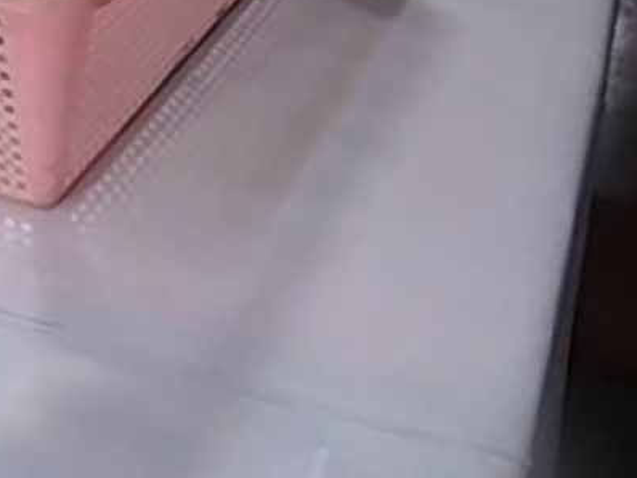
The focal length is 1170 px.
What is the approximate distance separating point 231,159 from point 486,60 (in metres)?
0.187

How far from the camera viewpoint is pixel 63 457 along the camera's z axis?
1.333 feet

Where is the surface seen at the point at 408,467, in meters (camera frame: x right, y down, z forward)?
(0.032, 0.082, 0.431)

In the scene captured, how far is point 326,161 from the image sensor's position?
0.590 meters

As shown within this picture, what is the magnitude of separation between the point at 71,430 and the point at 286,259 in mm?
142

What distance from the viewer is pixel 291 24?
2.293 feet

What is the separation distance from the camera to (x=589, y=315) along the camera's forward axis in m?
1.479

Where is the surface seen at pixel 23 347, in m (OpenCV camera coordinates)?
(-0.115, 0.042, 0.450)

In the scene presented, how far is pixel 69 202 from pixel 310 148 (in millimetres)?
131

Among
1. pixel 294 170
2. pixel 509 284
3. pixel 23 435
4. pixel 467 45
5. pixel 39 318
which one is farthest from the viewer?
pixel 467 45

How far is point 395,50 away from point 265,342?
250 mm

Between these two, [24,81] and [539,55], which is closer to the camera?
[24,81]

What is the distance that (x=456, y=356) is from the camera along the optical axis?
0.476 m

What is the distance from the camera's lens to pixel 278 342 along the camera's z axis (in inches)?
18.85

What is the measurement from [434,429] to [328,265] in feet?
0.343

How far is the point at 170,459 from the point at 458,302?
0.155m

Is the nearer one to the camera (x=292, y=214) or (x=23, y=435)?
(x=23, y=435)

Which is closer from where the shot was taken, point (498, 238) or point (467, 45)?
point (498, 238)

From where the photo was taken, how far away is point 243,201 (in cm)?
55.8

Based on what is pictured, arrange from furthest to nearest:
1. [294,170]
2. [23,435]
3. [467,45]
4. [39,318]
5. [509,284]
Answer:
[467,45]
[294,170]
[509,284]
[39,318]
[23,435]

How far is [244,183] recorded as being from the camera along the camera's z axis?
0.570m

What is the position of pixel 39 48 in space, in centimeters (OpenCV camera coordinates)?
(-10.9, -7.5, 44.9)

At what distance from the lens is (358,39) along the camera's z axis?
0.686 m
